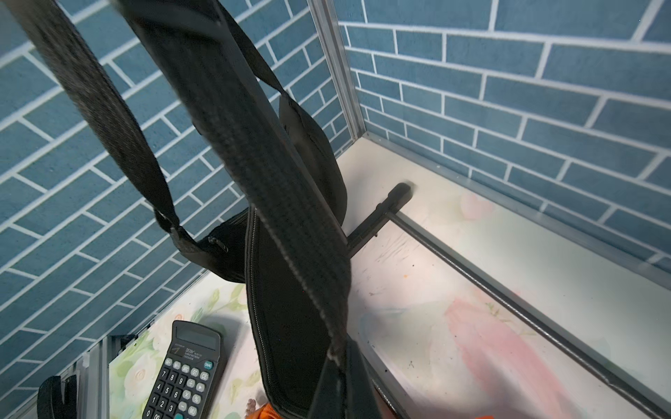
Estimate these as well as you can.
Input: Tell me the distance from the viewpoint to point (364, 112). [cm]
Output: approximately 57.2 cm
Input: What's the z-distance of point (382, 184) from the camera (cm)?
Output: approximately 47.9 cm
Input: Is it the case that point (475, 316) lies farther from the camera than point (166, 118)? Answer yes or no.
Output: no
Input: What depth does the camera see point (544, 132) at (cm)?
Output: approximately 29.5 cm
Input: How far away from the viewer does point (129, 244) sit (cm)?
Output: approximately 43.8 cm
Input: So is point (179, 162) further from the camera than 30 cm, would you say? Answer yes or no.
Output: yes
